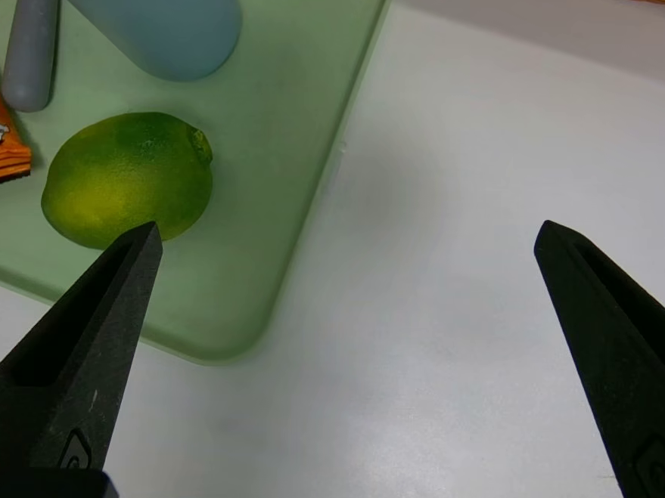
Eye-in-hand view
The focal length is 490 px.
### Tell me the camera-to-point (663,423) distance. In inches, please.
2.9

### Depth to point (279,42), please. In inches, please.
11.1

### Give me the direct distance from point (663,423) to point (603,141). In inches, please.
9.5

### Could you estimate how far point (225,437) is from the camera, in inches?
10.6

